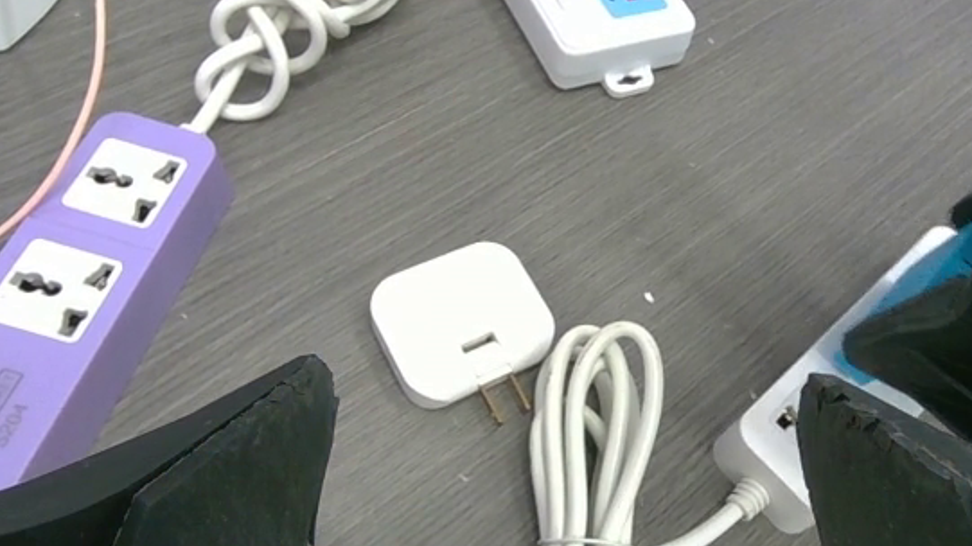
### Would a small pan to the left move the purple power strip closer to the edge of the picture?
no

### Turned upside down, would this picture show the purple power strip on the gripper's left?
no

